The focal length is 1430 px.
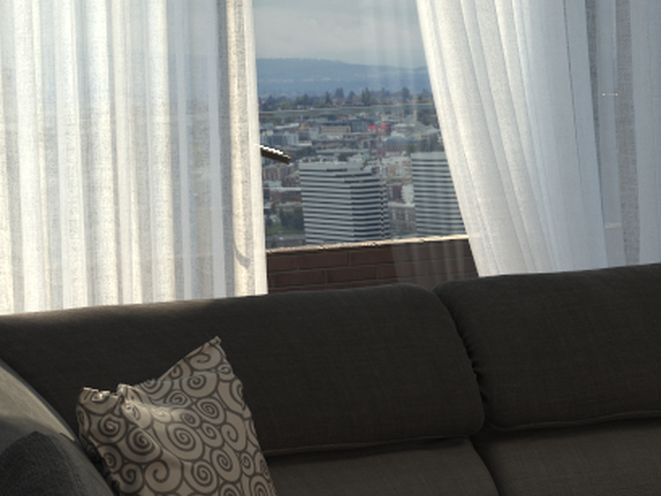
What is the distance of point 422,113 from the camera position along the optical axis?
4.70 meters

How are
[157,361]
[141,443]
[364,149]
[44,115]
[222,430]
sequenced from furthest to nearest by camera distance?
1. [364,149]
2. [44,115]
3. [157,361]
4. [222,430]
5. [141,443]

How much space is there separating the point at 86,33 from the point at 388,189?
120 cm

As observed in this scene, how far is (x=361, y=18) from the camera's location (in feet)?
15.2

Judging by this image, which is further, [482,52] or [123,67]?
[482,52]

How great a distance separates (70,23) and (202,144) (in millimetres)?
518

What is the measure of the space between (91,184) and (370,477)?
71.3 inches

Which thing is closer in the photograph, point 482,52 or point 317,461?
point 317,461

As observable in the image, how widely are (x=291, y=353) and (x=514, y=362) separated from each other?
41cm

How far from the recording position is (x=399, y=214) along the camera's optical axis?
15.5 ft

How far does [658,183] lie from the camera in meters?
4.64

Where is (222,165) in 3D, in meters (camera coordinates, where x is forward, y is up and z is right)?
(4.23, 0.24, -0.32)

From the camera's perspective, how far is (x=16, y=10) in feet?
12.5

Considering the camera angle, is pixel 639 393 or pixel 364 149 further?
pixel 364 149

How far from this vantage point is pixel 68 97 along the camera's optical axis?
13.3 feet

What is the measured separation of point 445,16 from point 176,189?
3.05 ft

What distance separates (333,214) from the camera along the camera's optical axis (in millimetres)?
4698

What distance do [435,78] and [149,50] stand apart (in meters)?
0.84

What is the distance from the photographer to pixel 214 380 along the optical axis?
2350 mm

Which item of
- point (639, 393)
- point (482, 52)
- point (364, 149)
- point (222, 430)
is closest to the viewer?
point (222, 430)

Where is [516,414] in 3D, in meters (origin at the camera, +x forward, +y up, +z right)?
(2.61, -0.29, 0.32)

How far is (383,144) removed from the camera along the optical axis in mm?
4696

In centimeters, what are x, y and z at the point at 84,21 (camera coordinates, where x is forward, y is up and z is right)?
(401, 64, -70)
